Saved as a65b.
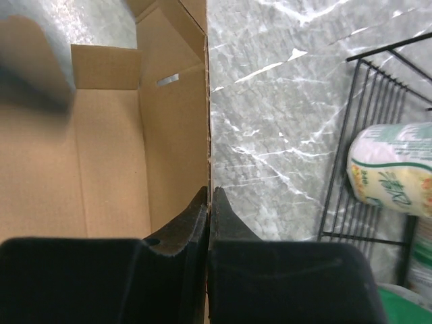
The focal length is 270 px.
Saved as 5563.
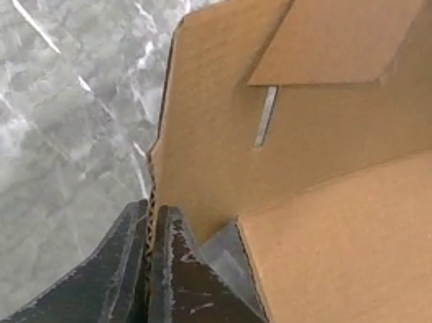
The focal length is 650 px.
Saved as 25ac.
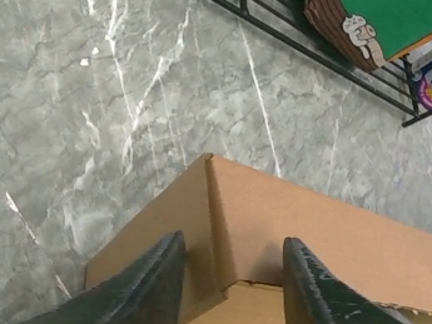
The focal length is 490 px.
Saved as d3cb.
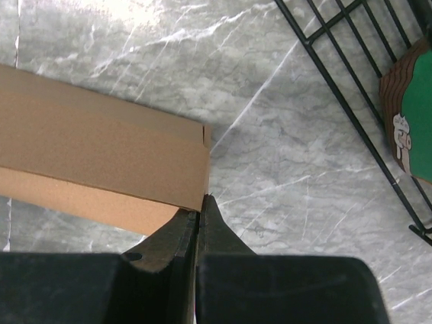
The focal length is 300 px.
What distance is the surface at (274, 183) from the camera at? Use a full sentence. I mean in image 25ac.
From the lens, the surface at (274, 183) is about 17.6 centimeters away.

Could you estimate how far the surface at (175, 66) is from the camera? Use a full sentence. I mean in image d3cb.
From where the picture was taken, the surface at (175, 66) is about 23.3 centimeters away.

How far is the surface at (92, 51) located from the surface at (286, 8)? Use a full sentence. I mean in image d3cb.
Between the surface at (92, 51) and the surface at (286, 8), the distance is 14.6 centimeters.

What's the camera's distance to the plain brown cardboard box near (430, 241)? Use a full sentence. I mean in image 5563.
The range from the camera to the plain brown cardboard box near (430, 241) is 28.3 centimeters.

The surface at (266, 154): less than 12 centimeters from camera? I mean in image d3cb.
No

